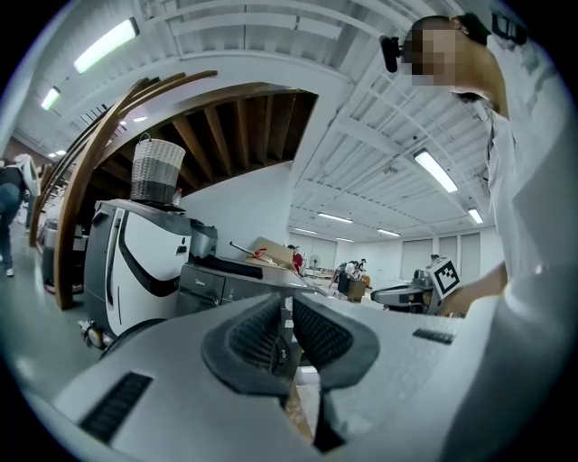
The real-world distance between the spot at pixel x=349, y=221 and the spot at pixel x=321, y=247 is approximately 1.93 meters.
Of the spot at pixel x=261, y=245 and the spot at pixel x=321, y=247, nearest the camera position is the spot at pixel x=261, y=245.
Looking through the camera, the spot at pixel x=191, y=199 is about 1.81 meters away.
